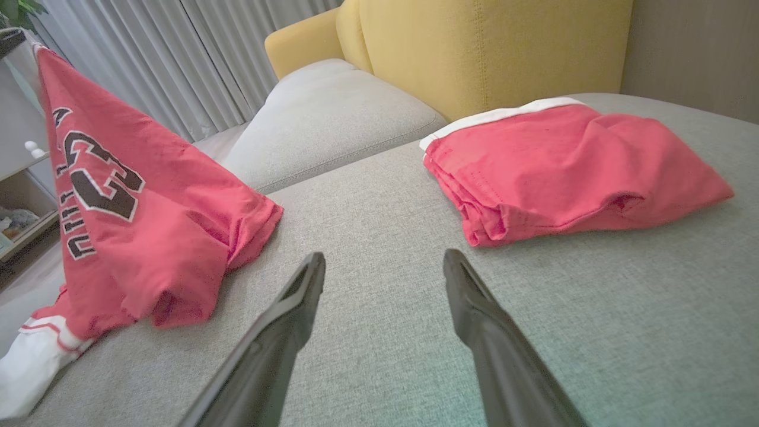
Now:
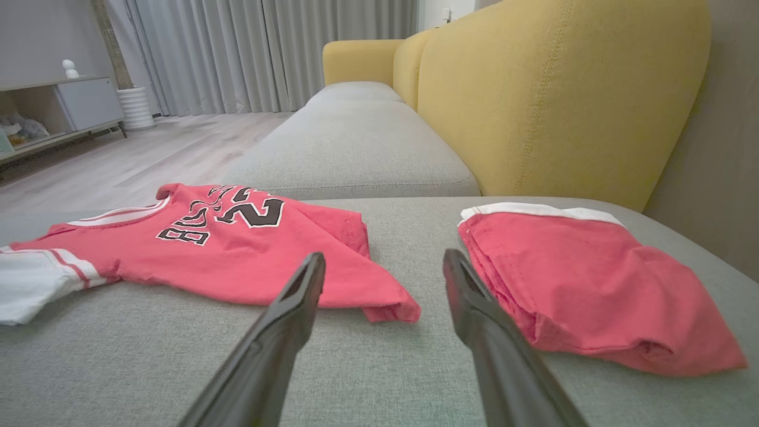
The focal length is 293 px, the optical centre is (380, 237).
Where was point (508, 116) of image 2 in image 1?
[453, 41]
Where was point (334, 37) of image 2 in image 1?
[272, 29]
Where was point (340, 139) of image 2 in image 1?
[300, 123]
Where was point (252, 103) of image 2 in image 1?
[216, 122]
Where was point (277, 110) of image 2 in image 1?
[242, 121]
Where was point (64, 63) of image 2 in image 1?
[26, 145]
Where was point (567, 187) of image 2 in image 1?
[533, 93]
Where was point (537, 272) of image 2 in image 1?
[498, 171]
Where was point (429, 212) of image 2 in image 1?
[397, 158]
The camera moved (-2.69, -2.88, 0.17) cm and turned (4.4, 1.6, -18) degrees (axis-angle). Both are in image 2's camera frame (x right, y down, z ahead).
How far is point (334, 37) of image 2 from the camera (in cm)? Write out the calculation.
Match in image 1: (272, 29)
Lens distortion: small
Without the rotation = (272, 29) rotated by (-4.4, -1.6, 18) degrees = (332, 37)
Parallax in x = 332 - 334 = -2 px, too small to triangulate
Depth ≈ 308.4 cm
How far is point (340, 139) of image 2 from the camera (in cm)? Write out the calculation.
Match in image 1: (300, 123)
Lens distortion: small
Without the rotation = (300, 123) rotated by (-4.4, -1.6, 18) degrees = (329, 128)
Parallax in x = 329 - 340 = -11 px
Pixels from centre = 329 - 380 = -51 px
Depth = (focal length * move right - pixels from centre * move ahead) / parallax = (293 * (-2.69) - (-51) * 0.17) / (-11) = (-788.17 - (-8.67)) / (-11) = -779.5 / (-11) = 70.9 cm
